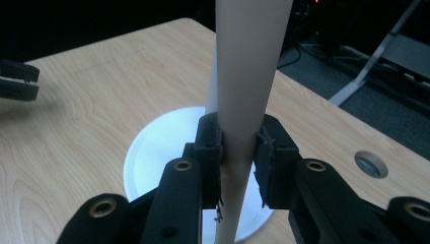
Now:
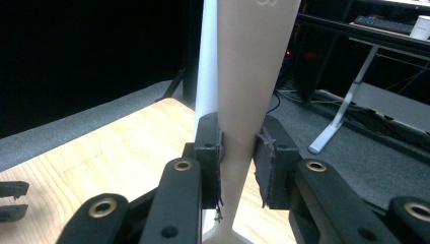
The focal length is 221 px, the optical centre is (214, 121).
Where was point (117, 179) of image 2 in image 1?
[129, 83]
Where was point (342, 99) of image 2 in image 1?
[369, 57]
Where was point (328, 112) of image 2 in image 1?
[351, 69]
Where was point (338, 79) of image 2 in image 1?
[368, 36]
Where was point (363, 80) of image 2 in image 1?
[400, 32]
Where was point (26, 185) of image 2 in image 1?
[37, 71]
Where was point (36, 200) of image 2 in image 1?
[48, 95]
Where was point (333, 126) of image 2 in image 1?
[355, 83]
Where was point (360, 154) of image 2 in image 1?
[380, 113]
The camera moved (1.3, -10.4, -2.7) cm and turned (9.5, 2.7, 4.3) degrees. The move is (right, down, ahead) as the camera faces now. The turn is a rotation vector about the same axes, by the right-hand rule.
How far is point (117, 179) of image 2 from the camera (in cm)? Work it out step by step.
Same point in image 1: (129, 83)
Lens distortion: small
Without the rotation = (129, 83) rotated by (-9.5, -2.7, -4.3) degrees = (117, 126)
Disparity in y = 126 - 179 = -53 px
Pixels from centre = 126 - 121 = 5 px
Depth = (focal length · move down - pixels from centre · move ahead) / disparity = (221 · (-10.4) - 5 · (-2.7)) / (-53) = (-2298.4 - (-13.5)) / (-53) = -2284.9 / (-53) = 43.1 cm
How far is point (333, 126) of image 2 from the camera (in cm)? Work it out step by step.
Same point in image 1: (355, 83)
Lens distortion: small
Without the rotation = (355, 83) rotated by (-9.5, -2.7, -4.3) degrees = (337, 111)
Disparity in y = 111 - 126 = -15 px
Pixels from centre = 111 - 121 = -10 px
Depth = (focal length · move down - pixels from centre · move ahead) / disparity = (221 · (-10.4) - (-10) · (-2.7)) / (-15) = (-2298.4 - 27) / (-15) = -2325.4 / (-15) = 155.0 cm
